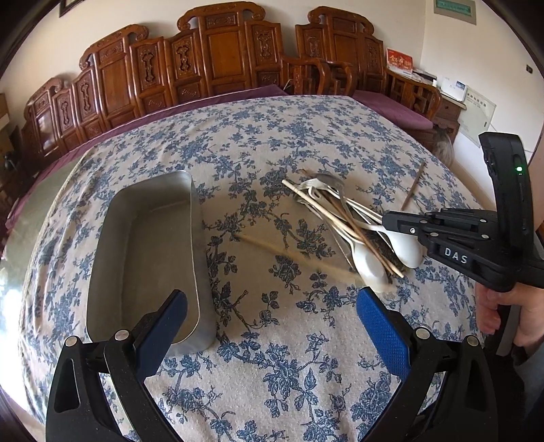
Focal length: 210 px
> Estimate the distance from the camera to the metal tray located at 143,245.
23.5 cm
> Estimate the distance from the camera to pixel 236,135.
40.5 cm
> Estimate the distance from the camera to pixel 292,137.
39.0 cm
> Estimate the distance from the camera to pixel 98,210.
28.3 cm
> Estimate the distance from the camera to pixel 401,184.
30.3 cm
